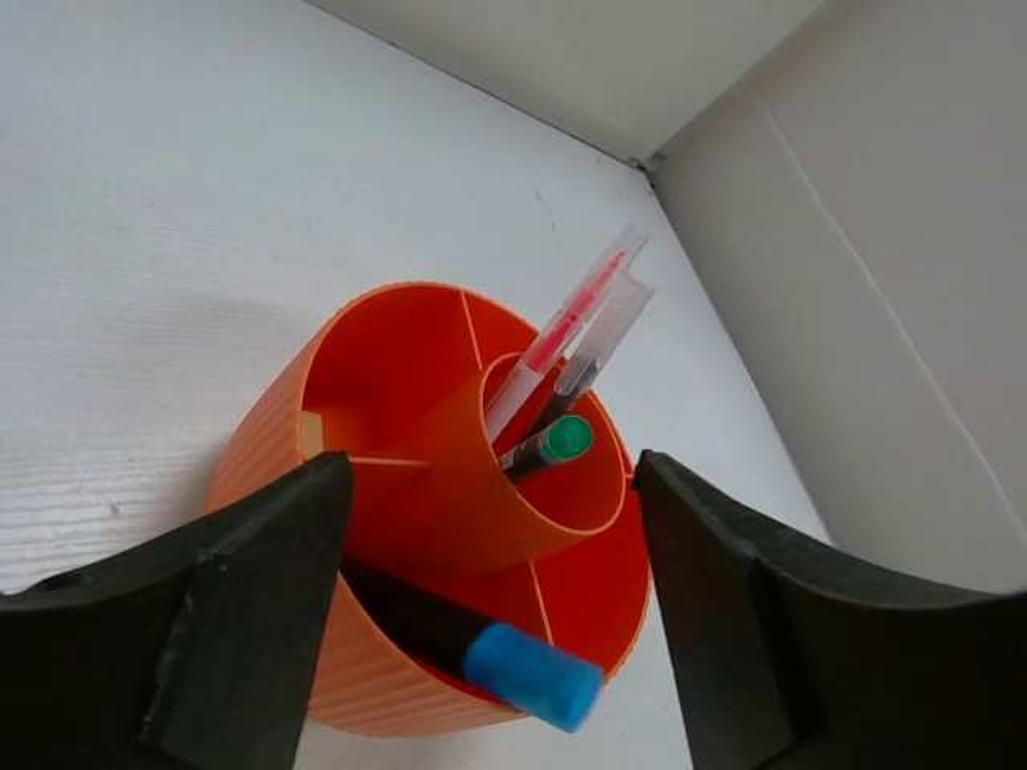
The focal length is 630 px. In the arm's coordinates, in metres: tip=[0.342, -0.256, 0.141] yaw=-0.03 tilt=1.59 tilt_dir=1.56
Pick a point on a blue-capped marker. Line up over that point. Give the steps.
Blue-capped marker: pixel (536, 677)
Spot straight below the gripper: (262, 620)
Gap right in the picture ~ 0.035 m
Gap up in the picture ~ -0.037 m
Picture right, in the arm's axes = (cos(yaw), sin(yaw)) = (cos(-0.03), sin(-0.03)) = (1.000, -0.030)
Picture up, in the arm's axes = (-sin(yaw), cos(yaw)) = (0.030, 1.000)
Move = gap right * picture right + gap up * picture up = 0.035 * (1.000, -0.030) + (-0.037) * (0.030, 1.000) = (0.034, -0.038) m
Goal = tip + move = (0.342, -0.256) + (0.034, -0.038) = (0.376, -0.294) m
Length of the move = sqrt(0.034**2 + (-0.038)**2) = 0.051 m
Lined up before the move (within 0.02 m)? 0.051 >= 0.02, so no
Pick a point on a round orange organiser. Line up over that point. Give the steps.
Round orange organiser: pixel (390, 385)
Spot straight below the gripper: (262, 620)
Gap right in the picture ~ 0.011 m
Gap up in the picture ~ 0.087 m
Picture right, in the arm's axes = (cos(yaw), sin(yaw)) = (cos(-0.03), sin(-0.03)) = (1.000, -0.030)
Picture up, in the arm's axes = (-sin(yaw), cos(yaw)) = (0.030, 1.000)
Move = gap right * picture right + gap up * picture up = 0.011 * (1.000, -0.030) + 0.087 * (0.030, 1.000) = (0.014, 0.087) m
Goal = tip + move = (0.342, -0.256) + (0.014, 0.087) = (0.356, -0.169) m
Length of the move = sqrt(0.014**2 + 0.087**2) = 0.088 m
Lined up before the move (within 0.02 m)? 0.088 >= 0.02, so no
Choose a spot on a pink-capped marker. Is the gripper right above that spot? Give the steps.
Pink-capped marker: pixel (589, 295)
Spot straight below the gripper: (262, 620)
Gap right in the picture ~ 0.022 m
Gap up in the picture ~ 0.063 m
Picture right, in the arm's axes = (cos(yaw), sin(yaw)) = (cos(-0.03), sin(-0.03)) = (1.000, -0.030)
Picture up, in the arm's axes = (-sin(yaw), cos(yaw)) = (0.030, 1.000)
Move = gap right * picture right + gap up * picture up = 0.022 * (1.000, -0.030) + 0.063 * (0.030, 1.000) = (0.024, 0.062) m
Goal = tip + move = (0.342, -0.256) + (0.024, 0.062) = (0.366, -0.194) m
Length of the move = sqrt(0.024**2 + 0.062**2) = 0.066 m
Lined up (within 0.02 m)? 0.066 >= 0.02, so no
